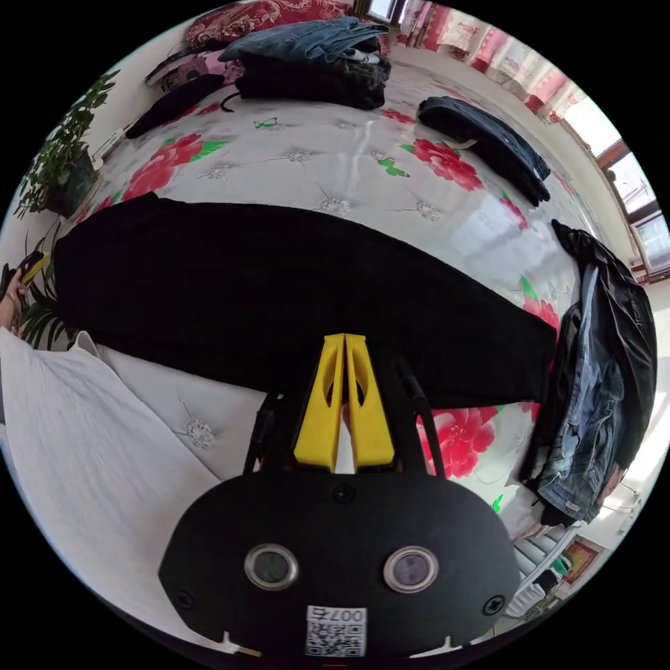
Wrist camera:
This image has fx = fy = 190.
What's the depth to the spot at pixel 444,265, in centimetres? 19.8
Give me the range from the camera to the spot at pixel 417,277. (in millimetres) 188
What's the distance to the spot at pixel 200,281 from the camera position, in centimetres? 16.5
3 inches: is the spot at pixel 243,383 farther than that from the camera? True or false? True.
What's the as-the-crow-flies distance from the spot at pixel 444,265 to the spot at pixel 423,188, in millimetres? 136
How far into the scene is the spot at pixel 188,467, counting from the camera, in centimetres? 14.7
